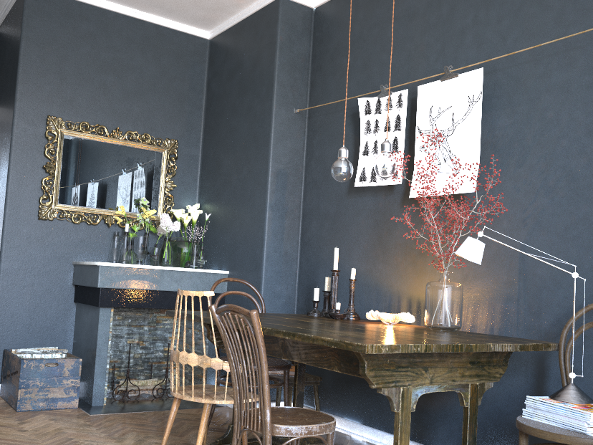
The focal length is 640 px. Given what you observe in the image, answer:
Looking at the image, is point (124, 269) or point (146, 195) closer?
point (124, 269)

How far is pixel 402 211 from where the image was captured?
3772 millimetres

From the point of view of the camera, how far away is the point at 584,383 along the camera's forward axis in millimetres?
2747

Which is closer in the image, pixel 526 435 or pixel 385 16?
pixel 526 435

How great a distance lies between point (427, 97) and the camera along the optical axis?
11.7ft

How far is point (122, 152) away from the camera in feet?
16.3

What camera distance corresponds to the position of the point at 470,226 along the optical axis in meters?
3.04

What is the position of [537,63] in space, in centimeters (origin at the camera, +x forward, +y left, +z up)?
(312, -117, 77)

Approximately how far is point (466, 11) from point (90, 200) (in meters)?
2.98

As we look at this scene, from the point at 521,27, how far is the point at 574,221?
1041 millimetres

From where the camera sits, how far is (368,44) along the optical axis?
4.19 metres

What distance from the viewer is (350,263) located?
4106 millimetres

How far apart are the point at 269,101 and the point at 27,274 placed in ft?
7.02

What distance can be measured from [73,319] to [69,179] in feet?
3.45

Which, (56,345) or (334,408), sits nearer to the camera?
(334,408)

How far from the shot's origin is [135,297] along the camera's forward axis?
4395mm

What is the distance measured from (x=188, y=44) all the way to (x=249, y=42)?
73 cm

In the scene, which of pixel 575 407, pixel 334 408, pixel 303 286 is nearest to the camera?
pixel 575 407

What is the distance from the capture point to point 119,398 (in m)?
4.51

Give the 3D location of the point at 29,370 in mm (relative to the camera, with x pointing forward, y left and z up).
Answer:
(3965, 1690, -932)

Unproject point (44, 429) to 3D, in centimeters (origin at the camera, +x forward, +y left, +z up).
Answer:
(354, 142, -117)

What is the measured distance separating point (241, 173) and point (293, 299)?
40.8 inches

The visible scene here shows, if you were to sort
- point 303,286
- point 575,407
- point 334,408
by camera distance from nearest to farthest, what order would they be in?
1. point 575,407
2. point 334,408
3. point 303,286
